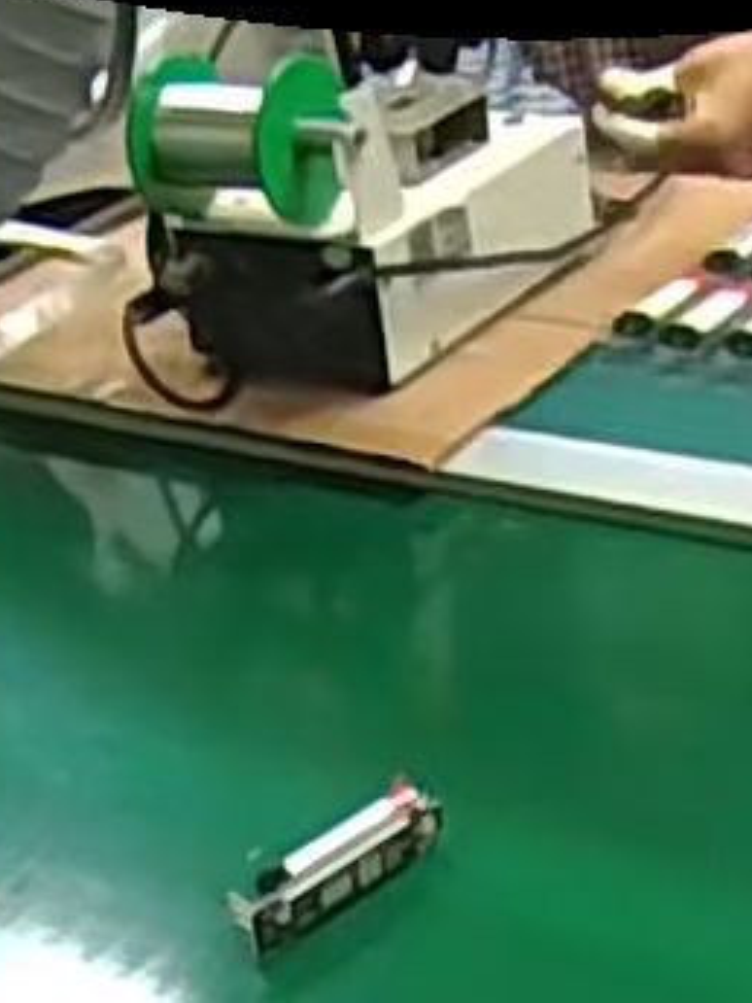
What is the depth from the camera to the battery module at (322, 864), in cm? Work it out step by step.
Opposite edges: (244, 931), (438, 799)
Real size across the view ≈ 6.6 cm
Apparent size = √((438 − 244)² + (931 − 799)²) = 235 px
Focal length ≈ 2000 px
Depth = focal length × real size / apparent size = 2000 × 6.6 / 235 = 56.2 cm
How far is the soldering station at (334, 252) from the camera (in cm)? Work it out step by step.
Opposite edges: (145, 229), (602, 229)
Real size across the view ≈ 20.7 cm
Apparent size = 602 − 145 = 457 px
Depth = focal length × real size / apparent size = 2000 × 20.7 / 457 = 90.6 cm
